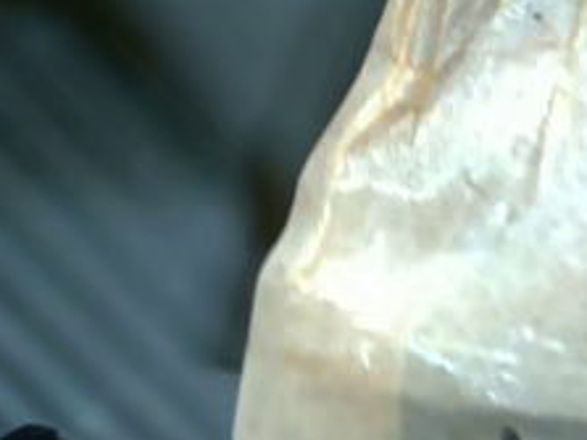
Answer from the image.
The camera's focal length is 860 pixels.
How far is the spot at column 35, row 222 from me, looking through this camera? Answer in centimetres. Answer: about 24.3 centimeters
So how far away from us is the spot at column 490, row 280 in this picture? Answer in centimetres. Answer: about 22.1 centimeters
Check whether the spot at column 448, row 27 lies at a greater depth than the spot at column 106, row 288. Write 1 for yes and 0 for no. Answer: 0
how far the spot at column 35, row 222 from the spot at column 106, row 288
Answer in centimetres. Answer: about 2.5 centimeters
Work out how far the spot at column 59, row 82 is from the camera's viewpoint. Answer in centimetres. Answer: about 23.5 centimeters
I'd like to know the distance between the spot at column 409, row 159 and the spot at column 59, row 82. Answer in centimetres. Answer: about 9.4 centimeters
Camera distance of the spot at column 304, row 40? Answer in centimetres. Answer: about 23.1 centimeters
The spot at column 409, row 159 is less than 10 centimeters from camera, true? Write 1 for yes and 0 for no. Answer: 0
